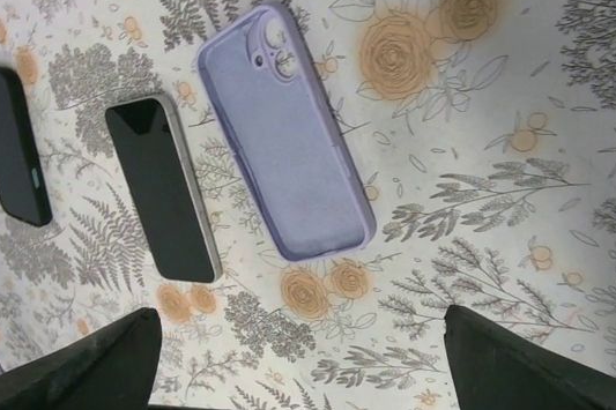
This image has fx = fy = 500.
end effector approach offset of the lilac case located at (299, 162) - 0.163m
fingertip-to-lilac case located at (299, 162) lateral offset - 0.002m to the left
